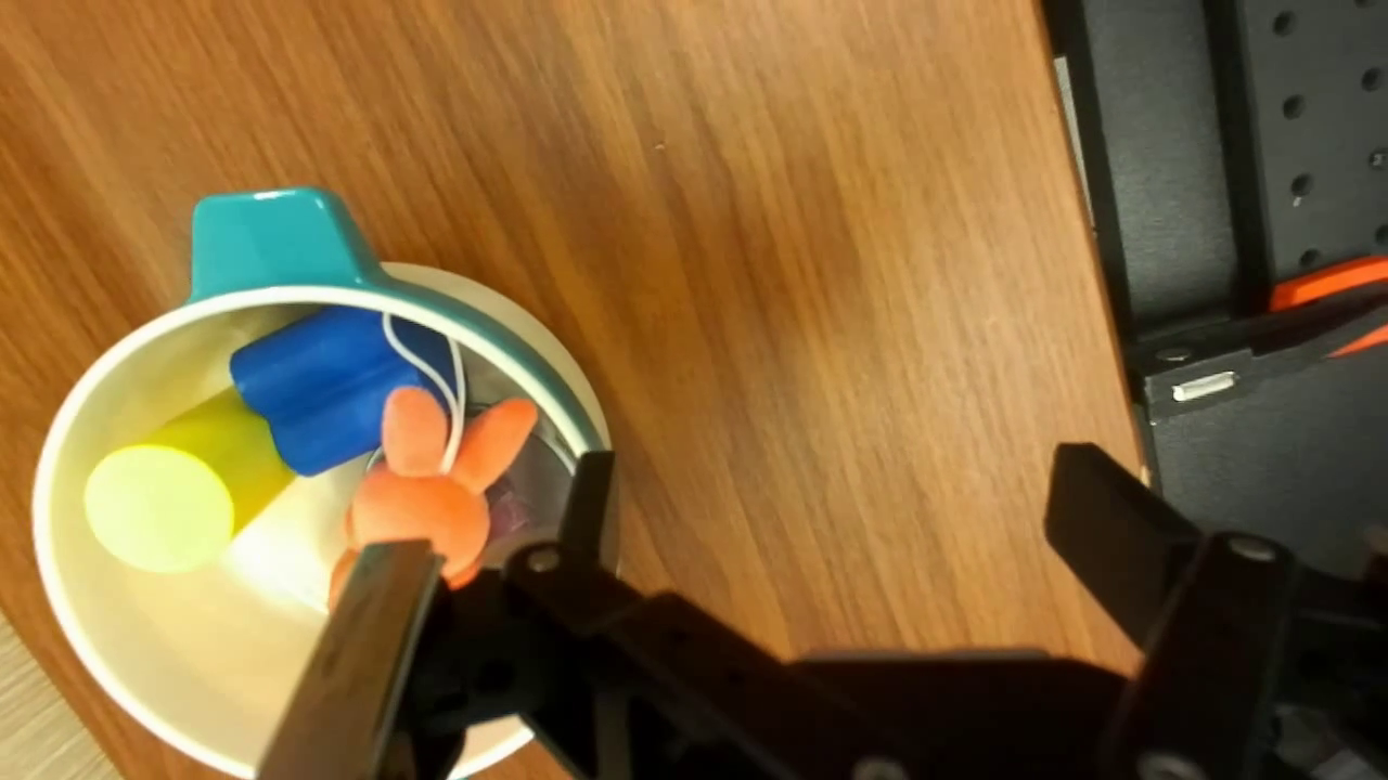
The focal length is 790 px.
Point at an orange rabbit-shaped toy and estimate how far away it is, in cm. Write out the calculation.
Location: (423, 515)
Edges: (364, 480), (489, 526)
Size in the image = sqrt((489 - 364)^2 + (526 - 480)^2) = 133 px
Real size: about 3.2 cm
Distance from the camera = focal length * real size / size in the image = 790 * 3.2 / 133 = 19.0 cm
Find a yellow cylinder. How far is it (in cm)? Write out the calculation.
Location: (162, 509)
Edges: (155, 432), (221, 551)
Size in the image = sqrt((221 - 155)^2 + (551 - 432)^2) = 136 px
Real size: about 2.9 cm
Distance from the camera = focal length * real size / size in the image = 790 * 2.9 / 136 = 16.8 cm
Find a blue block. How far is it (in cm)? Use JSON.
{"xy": [336, 390], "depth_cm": 18.5}
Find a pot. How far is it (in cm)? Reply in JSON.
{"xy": [195, 661], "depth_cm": 20.2}
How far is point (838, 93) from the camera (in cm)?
21.4
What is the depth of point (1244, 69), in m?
0.249
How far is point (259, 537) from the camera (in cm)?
22.3
